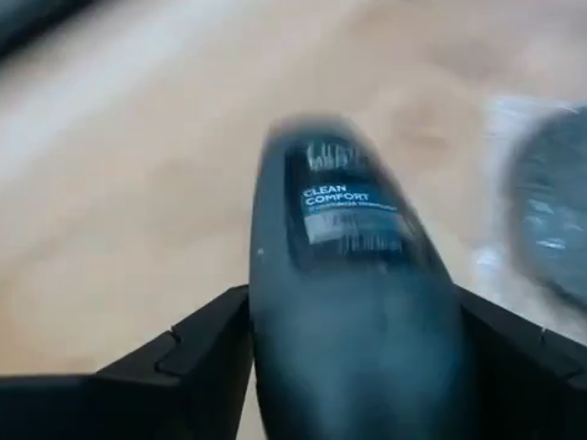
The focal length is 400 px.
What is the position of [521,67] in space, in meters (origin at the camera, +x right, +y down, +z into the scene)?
(0.117, -0.078, 0.199)

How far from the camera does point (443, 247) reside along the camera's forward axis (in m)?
0.172

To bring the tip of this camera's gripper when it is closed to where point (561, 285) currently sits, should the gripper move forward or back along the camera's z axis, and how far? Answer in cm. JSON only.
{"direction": "forward", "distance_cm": 4.5}

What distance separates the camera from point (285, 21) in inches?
8.92

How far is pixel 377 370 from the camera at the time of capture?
6.5 cm

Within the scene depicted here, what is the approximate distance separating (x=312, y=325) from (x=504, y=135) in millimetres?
164

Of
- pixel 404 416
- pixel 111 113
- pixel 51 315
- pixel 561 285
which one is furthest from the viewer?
pixel 111 113

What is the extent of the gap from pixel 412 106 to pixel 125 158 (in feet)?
0.490

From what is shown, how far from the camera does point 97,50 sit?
235 millimetres

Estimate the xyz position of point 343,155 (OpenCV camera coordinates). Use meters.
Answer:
(0.012, -0.015, 0.094)

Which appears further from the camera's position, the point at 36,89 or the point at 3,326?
the point at 36,89

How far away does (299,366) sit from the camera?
69 mm

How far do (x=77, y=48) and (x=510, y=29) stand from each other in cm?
24.5

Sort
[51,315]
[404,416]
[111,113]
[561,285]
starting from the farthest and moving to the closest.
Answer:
[111,113] → [51,315] → [561,285] → [404,416]

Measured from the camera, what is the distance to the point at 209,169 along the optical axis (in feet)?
0.654

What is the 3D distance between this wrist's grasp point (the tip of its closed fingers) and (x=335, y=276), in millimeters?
37

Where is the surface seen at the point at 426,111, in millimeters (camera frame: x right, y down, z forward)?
(66, -54, 196)

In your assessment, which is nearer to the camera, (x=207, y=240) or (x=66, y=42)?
(x=207, y=240)

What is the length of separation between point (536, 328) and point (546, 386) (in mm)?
16

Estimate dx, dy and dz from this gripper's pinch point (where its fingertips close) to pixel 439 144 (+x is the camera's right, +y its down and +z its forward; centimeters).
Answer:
(5.7, -5.7, 8.0)

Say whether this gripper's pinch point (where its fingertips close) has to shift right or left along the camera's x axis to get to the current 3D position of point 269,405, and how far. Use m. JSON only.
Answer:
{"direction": "left", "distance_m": 0.017}

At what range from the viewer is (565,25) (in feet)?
0.671

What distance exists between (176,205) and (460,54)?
16.6 centimetres

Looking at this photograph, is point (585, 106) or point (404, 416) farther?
point (585, 106)

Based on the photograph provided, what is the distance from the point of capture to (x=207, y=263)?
7.19 inches

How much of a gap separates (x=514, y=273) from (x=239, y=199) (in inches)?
5.00

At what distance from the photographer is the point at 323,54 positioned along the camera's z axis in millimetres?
216
